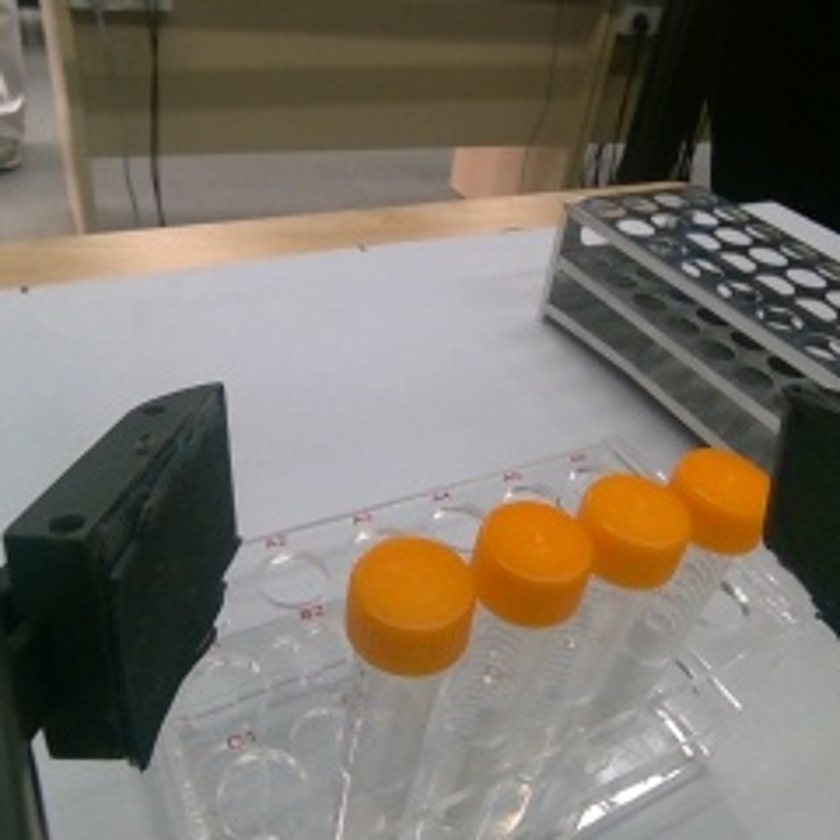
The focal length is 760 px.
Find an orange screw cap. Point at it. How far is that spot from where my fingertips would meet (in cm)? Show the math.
Where the fingertips would meet: pixel (491, 433), depth ≈ 11.2 cm
Orange screw cap: pixel (631, 516), depth ≈ 14.0 cm
Ahead = object depth − fingertip depth = 14.0 − 11.2 = 2.8 cm
Right of the fingertips ≈ 2.8 cm
Down from the fingertips ≈ 1.6 cm
Distance = √(ahead² + right² + down²) = √(2.8² + 2.8² + 1.6²) = 4.3 cm
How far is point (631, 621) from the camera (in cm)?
15.5
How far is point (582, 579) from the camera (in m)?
0.129
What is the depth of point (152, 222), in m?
1.634
